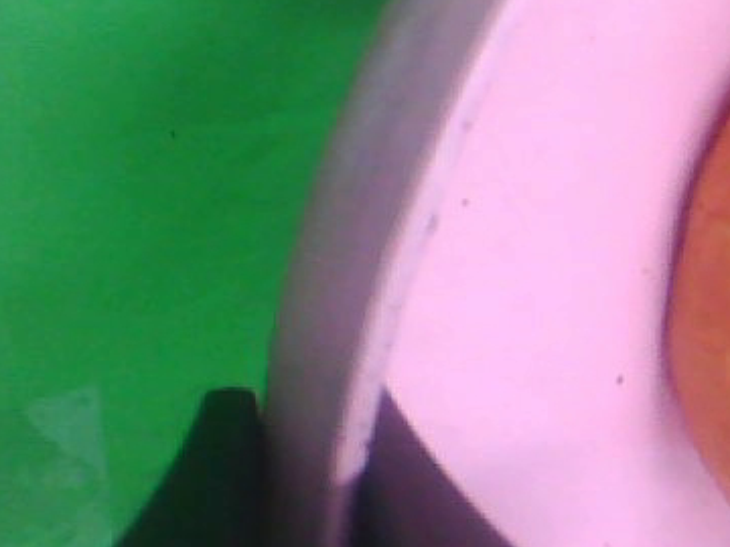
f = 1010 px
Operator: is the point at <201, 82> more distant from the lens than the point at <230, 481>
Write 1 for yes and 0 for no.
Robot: 1
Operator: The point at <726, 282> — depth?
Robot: 16.3 centimetres.
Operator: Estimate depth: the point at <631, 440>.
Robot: 16.8 centimetres.
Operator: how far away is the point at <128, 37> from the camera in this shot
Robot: 20.5 centimetres.
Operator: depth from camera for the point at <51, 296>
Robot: 21.6 centimetres.
